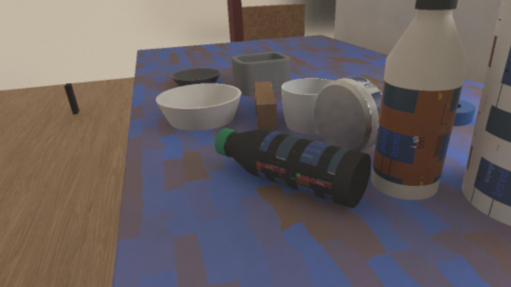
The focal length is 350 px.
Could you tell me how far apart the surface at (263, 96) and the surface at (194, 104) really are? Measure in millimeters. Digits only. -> 133
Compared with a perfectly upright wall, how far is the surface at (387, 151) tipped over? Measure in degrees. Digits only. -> 0
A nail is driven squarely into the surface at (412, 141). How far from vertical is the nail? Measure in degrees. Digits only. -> 90
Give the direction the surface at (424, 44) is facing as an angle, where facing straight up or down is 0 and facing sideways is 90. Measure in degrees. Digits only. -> 61
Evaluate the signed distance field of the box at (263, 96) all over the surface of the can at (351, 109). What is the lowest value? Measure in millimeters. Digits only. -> 64
